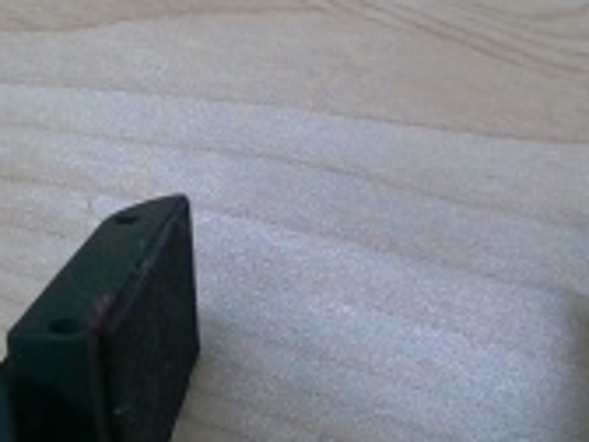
### does the surface at (429,408) sit further than 25 cm away from the lens
nope

### The surface at (573,226) is less than 5.8 cm from camera, true?
nope

### Looking at this photo, what's the depth of the surface at (418,261) in cm?
roughly 11.8 cm

